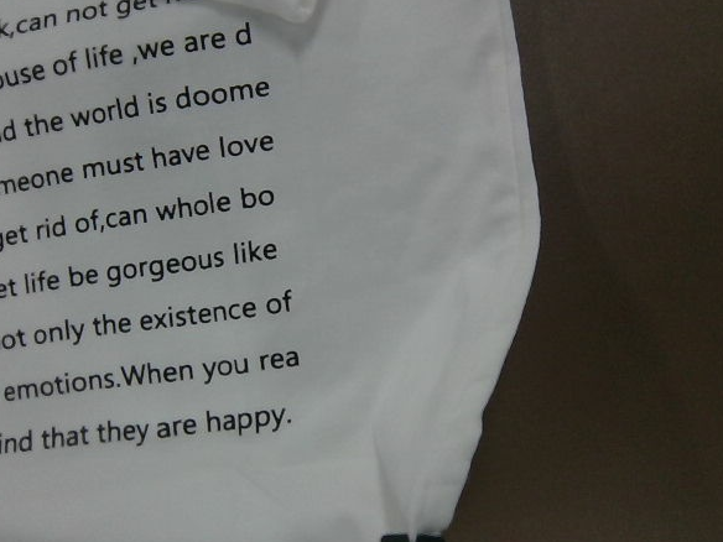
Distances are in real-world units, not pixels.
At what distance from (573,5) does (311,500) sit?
0.727 feet

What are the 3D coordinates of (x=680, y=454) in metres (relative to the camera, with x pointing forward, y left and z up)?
(0.217, -0.121, -0.070)

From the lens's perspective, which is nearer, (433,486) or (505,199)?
(433,486)

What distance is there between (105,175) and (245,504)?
149 millimetres

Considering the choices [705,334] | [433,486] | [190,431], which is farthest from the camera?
[190,431]

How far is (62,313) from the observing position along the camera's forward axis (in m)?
0.246

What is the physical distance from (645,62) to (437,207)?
98 mm

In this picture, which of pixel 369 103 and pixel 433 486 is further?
pixel 369 103

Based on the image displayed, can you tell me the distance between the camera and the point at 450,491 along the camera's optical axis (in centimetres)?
16.8

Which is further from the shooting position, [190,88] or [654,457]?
[190,88]

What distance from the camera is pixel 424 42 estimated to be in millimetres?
228

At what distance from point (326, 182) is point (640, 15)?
13.9 cm

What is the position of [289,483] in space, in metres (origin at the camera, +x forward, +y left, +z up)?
(0.232, 0.029, -0.085)

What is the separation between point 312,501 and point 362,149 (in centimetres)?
14.2

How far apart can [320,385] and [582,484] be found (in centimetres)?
10.8

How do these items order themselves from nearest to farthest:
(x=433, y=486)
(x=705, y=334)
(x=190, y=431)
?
(x=433, y=486) → (x=705, y=334) → (x=190, y=431)

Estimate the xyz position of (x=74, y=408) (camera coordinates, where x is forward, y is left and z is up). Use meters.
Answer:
(0.245, 0.122, -0.059)

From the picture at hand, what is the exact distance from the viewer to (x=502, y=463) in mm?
225

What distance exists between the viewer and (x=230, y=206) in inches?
9.35

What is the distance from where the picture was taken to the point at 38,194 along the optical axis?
248mm

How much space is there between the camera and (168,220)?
241 millimetres

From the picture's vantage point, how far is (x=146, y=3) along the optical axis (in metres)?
0.241

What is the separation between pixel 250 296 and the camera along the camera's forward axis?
0.236 meters
